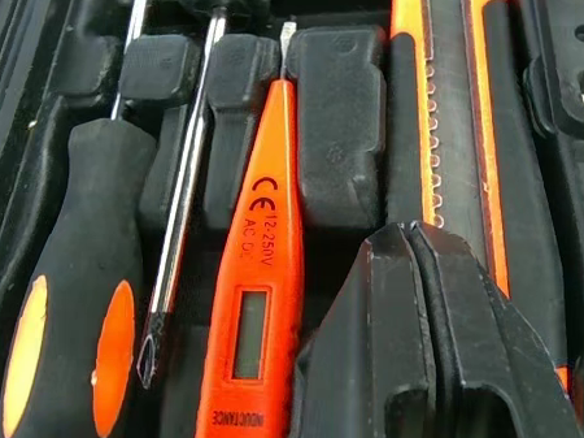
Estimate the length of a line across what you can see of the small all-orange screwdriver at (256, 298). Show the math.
Physical size ≈ 1.7 cm
Opposite edges: (216, 293), (301, 304)
Size in the image = √((301 - 216)² + (304 - 293)²) = 86 px
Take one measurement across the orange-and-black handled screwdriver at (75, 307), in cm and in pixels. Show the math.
Physical size ≈ 2.2 cm
Opposite edges: (24, 300), (135, 315)
Size in the image = √((135 - 24)² + (315 - 300)²) = 112 px
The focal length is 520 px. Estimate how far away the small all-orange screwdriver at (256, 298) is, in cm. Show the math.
Depth = focal length × physical size / size in the image = 520 × 1.7 / 86 = 10.3 cm
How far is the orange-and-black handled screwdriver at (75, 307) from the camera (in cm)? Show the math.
Depth = focal length × physical size / size in the image = 520 × 2.2 / 112 = 10.2 cm
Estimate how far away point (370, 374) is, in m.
0.06
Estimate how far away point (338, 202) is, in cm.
11.1
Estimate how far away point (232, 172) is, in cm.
11.6
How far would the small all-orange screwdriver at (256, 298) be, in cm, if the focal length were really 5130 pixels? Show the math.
Depth = focal length × physical size / size in the image = 5130 × 1.7 / 86 = 101.4 cm
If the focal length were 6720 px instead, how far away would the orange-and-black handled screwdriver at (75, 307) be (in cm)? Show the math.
Depth = focal length × physical size / size in the image = 6720 × 2.2 / 112 = 132.0 cm
